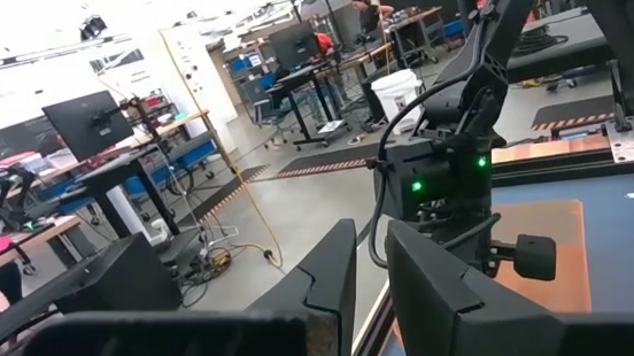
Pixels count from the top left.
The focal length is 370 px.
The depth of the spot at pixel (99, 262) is 2.188 m.
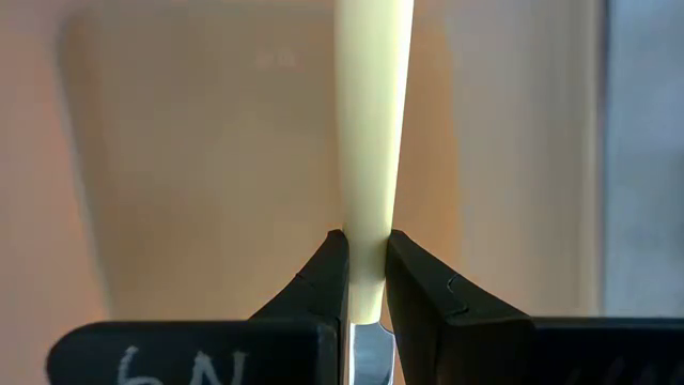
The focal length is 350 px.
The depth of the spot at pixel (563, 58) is 0.187 m.
